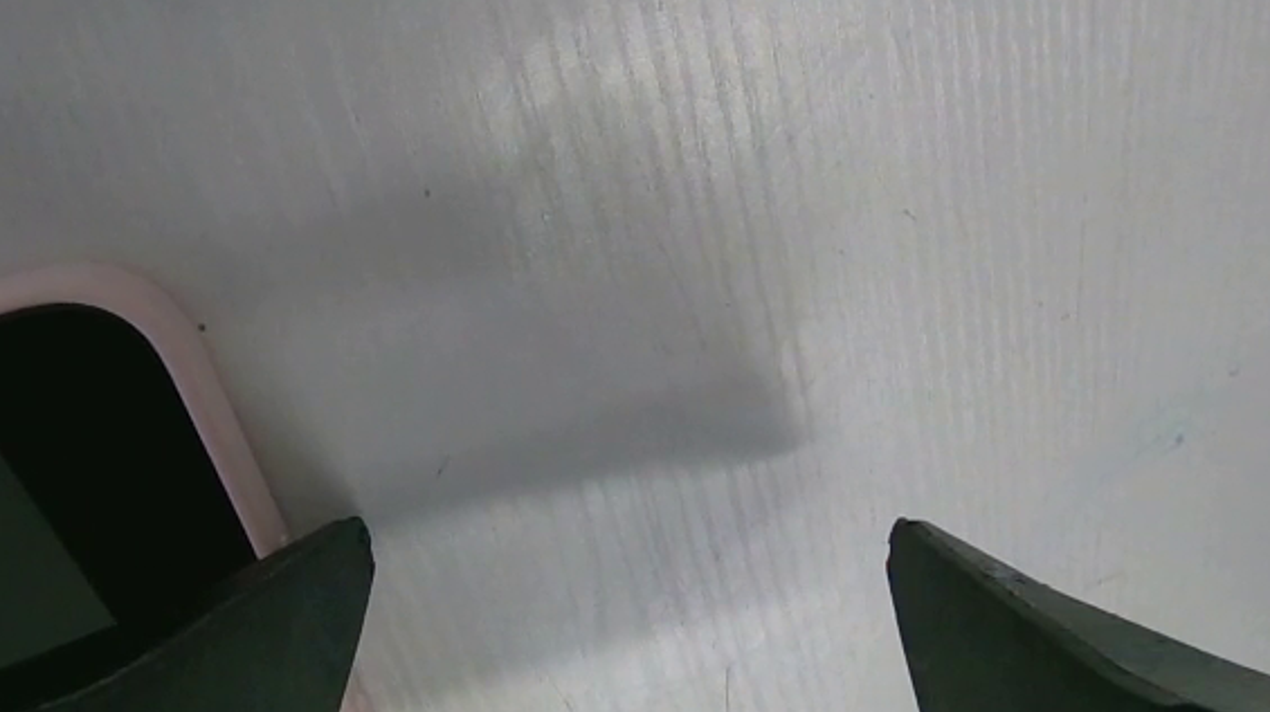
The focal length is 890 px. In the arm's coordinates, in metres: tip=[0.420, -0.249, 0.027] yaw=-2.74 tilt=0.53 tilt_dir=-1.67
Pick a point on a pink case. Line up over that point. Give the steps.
Pink case: at (118, 290)
Where the gripper would land: (605, 502)
Error right in the picture ~ -0.071 m
Error up in the picture ~ 0.045 m
Picture right, in the arm's axes = (cos(yaw), sin(yaw)) = (cos(-2.74), sin(-2.74)) = (-0.920, -0.391)
Picture up, in the arm's axes = (-sin(yaw), cos(yaw)) = (0.391, -0.920)
Move = error right * picture right + error up * picture up = -0.071 * (-0.920, -0.391) + 0.045 * (0.391, -0.920) = (0.083, -0.014) m
Goal = tip + move = (0.420, -0.249) + (0.083, -0.014) = (0.503, -0.263) m
Distance to move = sqrt(0.083**2 + (-0.014)**2) = 0.084 m
Lined up before the move (within 0.02 m)? 0.084 >= 0.02, so no
